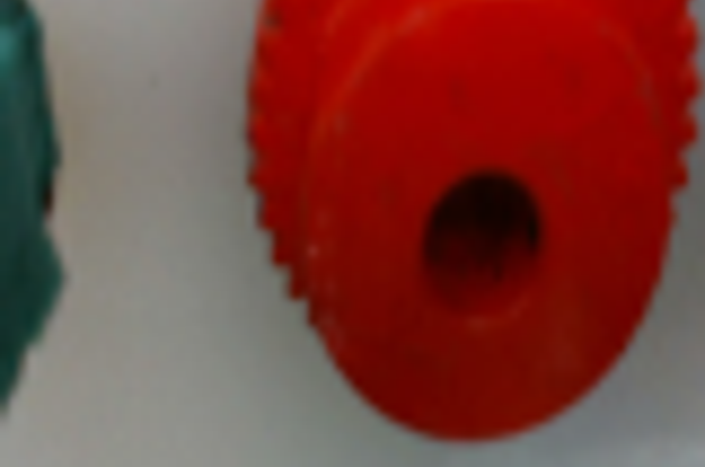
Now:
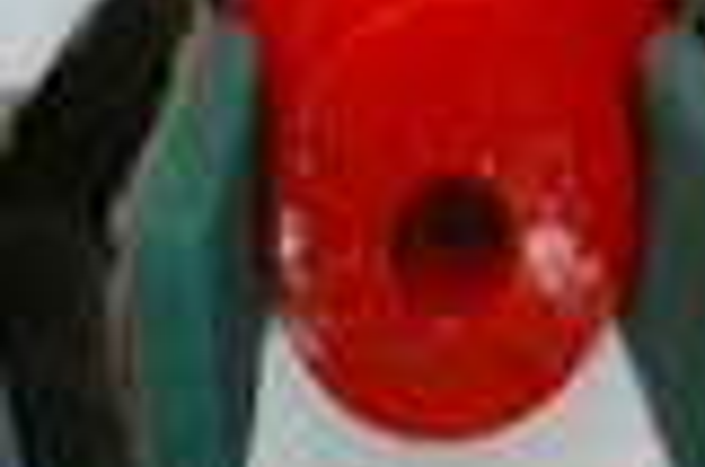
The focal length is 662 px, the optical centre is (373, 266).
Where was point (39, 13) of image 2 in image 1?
out of view
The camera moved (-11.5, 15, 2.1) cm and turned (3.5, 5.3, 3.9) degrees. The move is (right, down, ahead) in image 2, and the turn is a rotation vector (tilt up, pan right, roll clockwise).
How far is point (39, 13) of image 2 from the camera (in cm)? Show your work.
In image 1: out of view, so can't triangulate
Depth ≈ 19.2 cm
